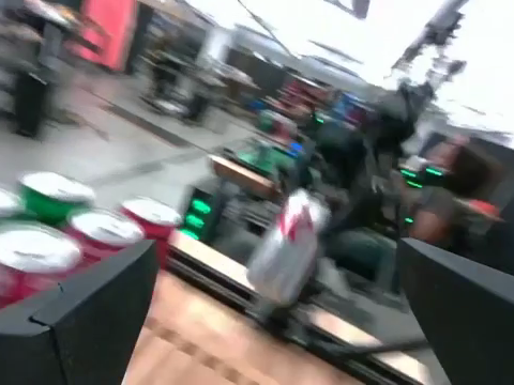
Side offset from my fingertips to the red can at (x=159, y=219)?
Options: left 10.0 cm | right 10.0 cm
left 10.0 cm

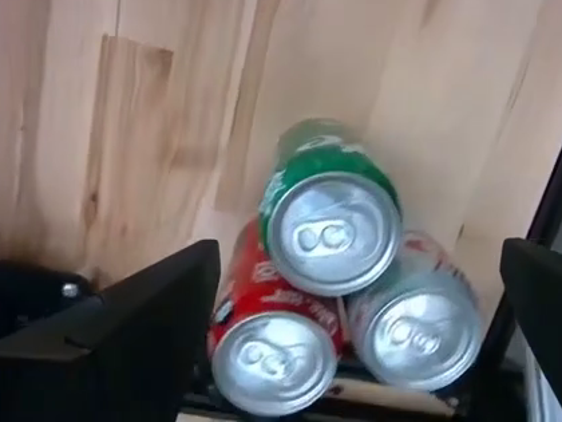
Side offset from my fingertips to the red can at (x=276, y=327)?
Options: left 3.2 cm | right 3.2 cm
left 3.2 cm

